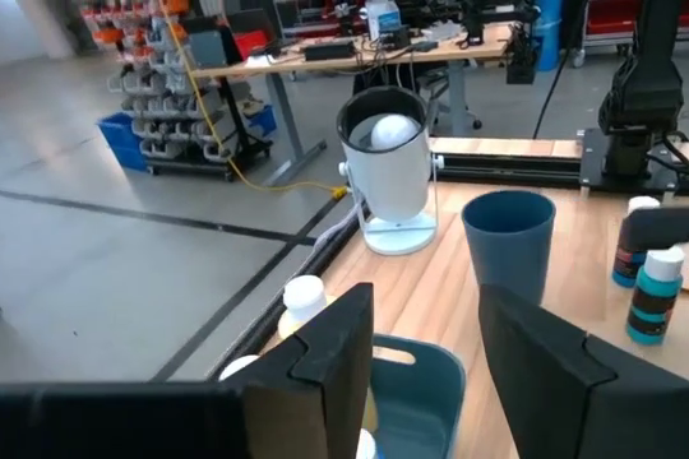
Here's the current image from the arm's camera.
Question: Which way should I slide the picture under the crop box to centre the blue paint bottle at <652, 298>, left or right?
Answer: left

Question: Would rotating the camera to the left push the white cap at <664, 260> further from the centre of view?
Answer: yes

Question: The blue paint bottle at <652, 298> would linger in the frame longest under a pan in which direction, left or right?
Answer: right

